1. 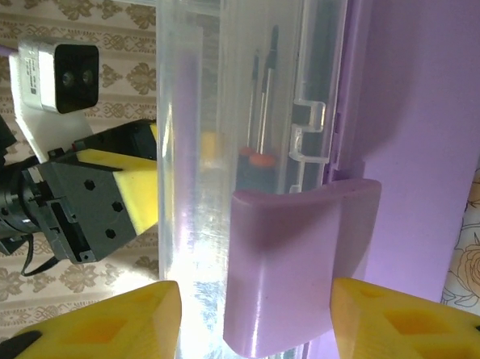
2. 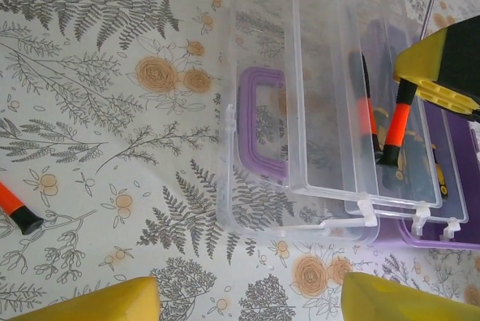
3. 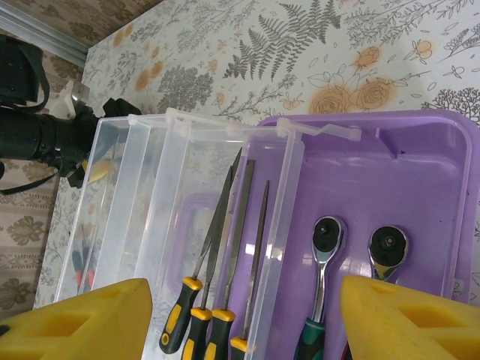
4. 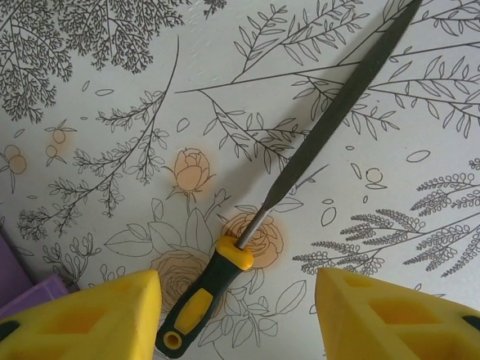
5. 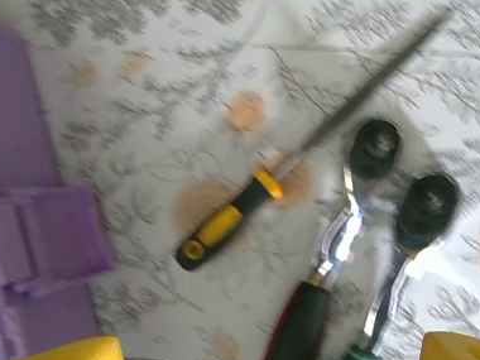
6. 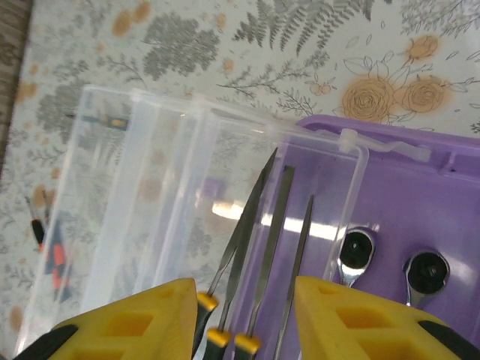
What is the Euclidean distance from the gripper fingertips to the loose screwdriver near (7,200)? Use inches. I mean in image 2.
About 8.3 inches from the loose screwdriver near (7,200).
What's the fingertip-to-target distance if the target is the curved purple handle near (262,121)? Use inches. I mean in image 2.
10.7 inches, roughly.
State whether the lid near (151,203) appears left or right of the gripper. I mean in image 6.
Going by the photo, left.
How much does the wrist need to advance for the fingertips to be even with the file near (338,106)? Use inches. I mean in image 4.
About 1.8 inches, forward only.
